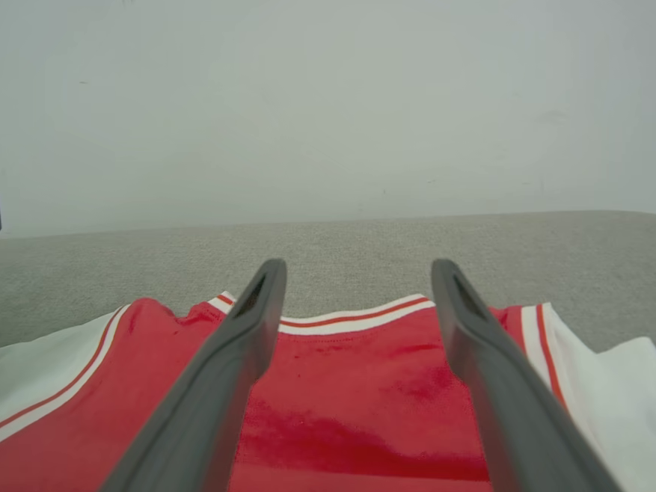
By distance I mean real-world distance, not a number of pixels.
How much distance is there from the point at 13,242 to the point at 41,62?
0.865 ft

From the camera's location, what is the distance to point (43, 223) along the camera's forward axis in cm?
66.3

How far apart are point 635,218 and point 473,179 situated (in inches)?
8.36

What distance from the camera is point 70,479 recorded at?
167 millimetres

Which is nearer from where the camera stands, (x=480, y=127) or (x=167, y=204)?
(x=480, y=127)

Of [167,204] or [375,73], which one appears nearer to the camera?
[375,73]

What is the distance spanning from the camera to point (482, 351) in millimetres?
75

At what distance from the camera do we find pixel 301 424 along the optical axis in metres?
0.184

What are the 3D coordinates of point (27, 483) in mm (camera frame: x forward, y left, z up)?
(165, 136, -107)

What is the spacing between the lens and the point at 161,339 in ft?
0.793

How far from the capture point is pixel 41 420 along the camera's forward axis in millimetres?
201

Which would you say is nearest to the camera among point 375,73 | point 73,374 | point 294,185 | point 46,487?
point 46,487

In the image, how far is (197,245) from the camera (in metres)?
0.384

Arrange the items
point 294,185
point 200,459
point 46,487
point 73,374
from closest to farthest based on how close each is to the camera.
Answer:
point 200,459 → point 46,487 → point 73,374 → point 294,185

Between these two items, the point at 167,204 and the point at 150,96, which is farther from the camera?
the point at 167,204

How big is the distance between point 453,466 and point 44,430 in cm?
20.7

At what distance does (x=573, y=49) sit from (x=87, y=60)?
646 millimetres

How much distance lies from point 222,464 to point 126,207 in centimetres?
64.8

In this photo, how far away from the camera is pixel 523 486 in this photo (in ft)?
0.177

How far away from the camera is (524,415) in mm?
62

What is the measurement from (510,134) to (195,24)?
44.4 centimetres

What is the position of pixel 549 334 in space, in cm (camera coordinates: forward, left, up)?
(19.3, -12.3, -4.9)

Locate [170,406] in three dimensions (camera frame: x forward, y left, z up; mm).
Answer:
(67, 28, -29)
